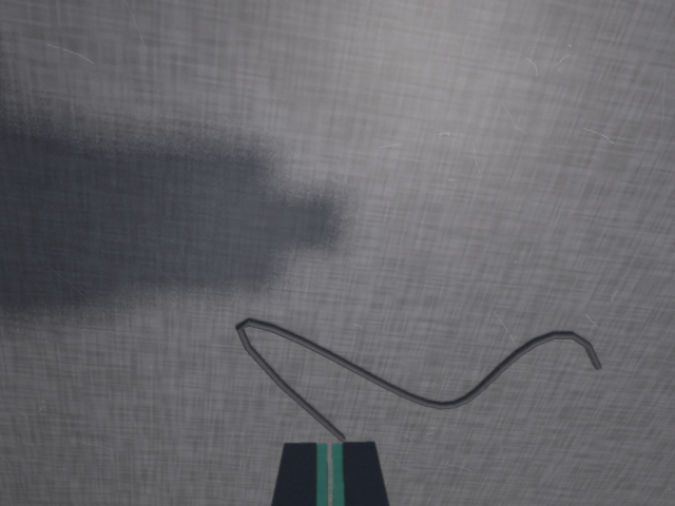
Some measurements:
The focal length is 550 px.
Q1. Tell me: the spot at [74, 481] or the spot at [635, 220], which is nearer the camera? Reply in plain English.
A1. the spot at [635, 220]

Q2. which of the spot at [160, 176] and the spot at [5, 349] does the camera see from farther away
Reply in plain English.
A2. the spot at [5, 349]

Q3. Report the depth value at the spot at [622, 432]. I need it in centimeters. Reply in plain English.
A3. Depth: 30.3 cm.

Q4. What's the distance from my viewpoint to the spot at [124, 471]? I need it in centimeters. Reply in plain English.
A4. It's roughly 29.3 cm from the lens.

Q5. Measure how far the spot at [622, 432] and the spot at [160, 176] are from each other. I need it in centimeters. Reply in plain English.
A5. I get 27.6 cm.

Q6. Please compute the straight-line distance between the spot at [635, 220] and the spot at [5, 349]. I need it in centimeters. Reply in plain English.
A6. ~28.3 cm

